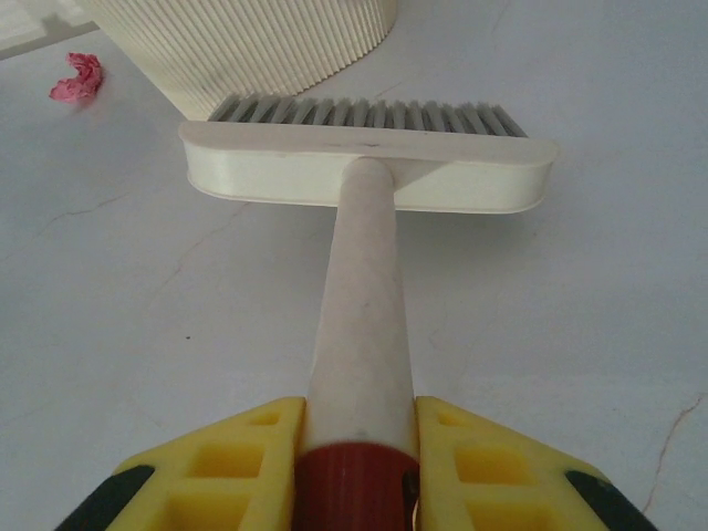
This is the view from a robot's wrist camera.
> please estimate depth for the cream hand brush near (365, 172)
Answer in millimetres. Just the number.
154
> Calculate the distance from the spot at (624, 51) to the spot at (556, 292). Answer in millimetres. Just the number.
164
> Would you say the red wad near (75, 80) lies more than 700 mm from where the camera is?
No.
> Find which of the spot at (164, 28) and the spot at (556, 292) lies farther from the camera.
spot at (164, 28)
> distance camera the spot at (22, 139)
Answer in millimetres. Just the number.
448
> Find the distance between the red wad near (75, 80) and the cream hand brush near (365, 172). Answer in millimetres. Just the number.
432
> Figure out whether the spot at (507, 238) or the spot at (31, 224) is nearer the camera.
spot at (507, 238)
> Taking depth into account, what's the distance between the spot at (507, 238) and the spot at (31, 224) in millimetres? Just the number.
381
